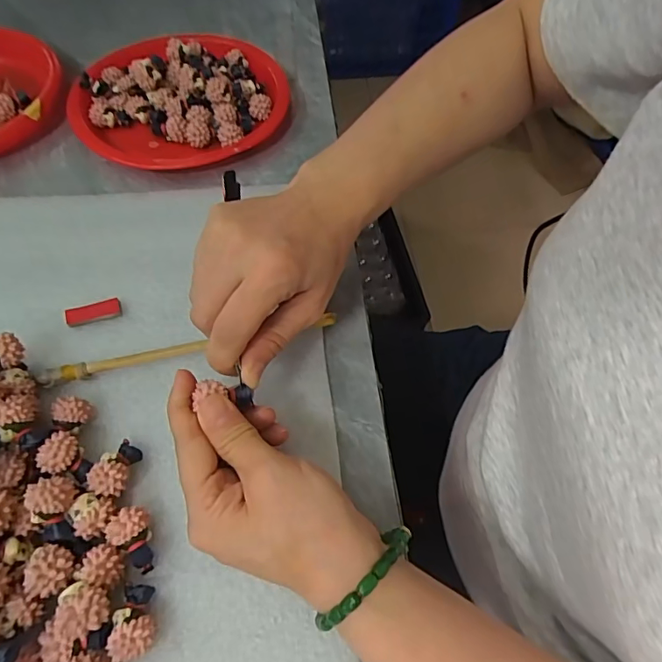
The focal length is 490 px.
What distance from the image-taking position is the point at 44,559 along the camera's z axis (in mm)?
223

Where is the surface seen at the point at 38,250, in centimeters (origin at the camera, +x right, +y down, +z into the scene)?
(-20.8, -5.7, 34.6)

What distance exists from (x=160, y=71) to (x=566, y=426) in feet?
1.341

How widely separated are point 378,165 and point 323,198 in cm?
4.0

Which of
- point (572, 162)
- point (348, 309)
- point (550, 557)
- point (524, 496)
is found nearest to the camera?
point (550, 557)

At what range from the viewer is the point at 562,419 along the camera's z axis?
0.745 feet

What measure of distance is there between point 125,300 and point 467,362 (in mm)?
305

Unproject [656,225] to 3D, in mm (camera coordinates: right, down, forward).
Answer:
(127, -42, 193)

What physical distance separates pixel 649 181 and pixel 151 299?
285 millimetres

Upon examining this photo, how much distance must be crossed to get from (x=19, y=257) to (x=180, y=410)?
0.201 metres

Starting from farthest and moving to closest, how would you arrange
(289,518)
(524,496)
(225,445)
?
(524,496)
(225,445)
(289,518)

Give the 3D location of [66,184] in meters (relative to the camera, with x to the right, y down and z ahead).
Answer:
(-0.209, -0.116, 0.382)

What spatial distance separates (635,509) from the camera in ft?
0.600

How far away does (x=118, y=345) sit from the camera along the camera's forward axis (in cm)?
31.1

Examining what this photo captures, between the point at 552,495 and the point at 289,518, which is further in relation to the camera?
the point at 552,495

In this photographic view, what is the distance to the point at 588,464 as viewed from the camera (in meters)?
0.208

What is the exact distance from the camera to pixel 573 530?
221 millimetres

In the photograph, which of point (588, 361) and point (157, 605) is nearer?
point (588, 361)

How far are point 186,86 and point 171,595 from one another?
37.4cm

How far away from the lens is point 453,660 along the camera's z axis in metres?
0.195

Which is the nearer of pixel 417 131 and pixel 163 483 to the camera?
pixel 163 483

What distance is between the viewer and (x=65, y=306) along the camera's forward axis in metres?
0.326

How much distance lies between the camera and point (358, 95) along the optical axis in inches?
66.70
